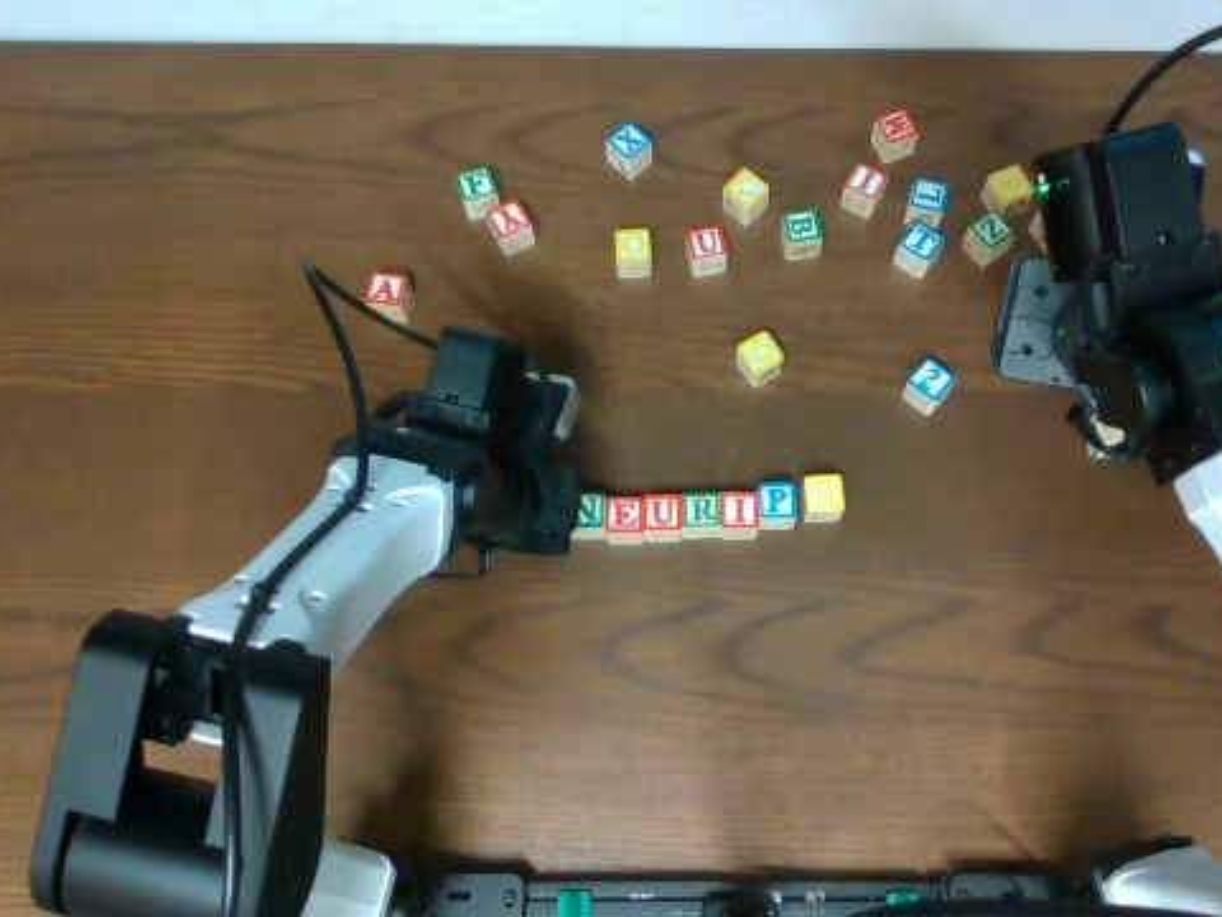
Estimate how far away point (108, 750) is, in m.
0.439
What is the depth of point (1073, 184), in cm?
50.6
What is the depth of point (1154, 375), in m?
0.447
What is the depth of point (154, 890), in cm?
43.6
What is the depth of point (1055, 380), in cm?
62.7
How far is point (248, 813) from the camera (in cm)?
43.4
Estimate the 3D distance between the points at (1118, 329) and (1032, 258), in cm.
14.9
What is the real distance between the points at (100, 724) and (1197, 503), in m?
0.432
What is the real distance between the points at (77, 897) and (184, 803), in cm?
4.9
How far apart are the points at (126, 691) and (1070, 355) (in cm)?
42.7
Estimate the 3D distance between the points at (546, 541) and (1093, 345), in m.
0.425
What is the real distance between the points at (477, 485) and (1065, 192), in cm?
33.9
